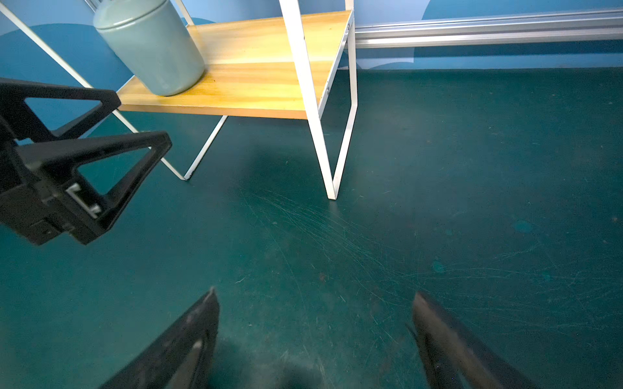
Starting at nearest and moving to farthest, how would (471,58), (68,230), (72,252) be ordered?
(68,230) < (72,252) < (471,58)

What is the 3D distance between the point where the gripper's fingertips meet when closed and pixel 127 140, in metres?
0.172

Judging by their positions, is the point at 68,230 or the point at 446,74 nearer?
the point at 68,230

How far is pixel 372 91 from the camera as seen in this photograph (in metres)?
0.462

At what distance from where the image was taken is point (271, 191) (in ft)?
1.218

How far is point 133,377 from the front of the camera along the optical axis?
0.060 meters

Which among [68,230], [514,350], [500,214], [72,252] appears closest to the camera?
[68,230]

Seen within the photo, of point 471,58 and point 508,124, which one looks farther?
point 471,58

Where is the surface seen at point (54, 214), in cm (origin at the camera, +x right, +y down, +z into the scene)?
(-16.5, 1.8, 14.1)

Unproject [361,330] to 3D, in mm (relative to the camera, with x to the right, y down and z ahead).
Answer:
(58, 153, 247)

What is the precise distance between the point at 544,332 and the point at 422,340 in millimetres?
244

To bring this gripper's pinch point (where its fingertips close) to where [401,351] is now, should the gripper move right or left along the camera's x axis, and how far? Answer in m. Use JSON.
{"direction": "right", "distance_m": 0.096}

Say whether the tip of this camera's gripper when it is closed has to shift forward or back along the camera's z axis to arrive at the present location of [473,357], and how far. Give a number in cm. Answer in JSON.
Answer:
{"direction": "back", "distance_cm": 3.0}

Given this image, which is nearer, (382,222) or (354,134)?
(382,222)

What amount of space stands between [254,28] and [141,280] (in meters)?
0.397

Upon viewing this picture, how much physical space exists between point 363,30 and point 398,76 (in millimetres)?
116

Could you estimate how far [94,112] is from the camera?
0.690 feet

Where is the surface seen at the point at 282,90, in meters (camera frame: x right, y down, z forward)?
(-0.031, -0.098, 0.242)

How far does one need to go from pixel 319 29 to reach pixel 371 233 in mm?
271

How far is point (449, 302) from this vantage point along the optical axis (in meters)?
0.246

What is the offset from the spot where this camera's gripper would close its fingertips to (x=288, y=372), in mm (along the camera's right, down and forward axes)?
(-24, 140, 143)

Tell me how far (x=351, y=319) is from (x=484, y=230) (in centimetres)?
19.8

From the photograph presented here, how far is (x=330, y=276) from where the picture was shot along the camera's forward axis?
0.928 ft

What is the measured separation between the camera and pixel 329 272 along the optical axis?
0.286 m

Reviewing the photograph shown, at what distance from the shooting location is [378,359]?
231mm

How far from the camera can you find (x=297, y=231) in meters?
0.324

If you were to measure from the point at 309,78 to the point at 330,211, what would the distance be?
19.5 centimetres
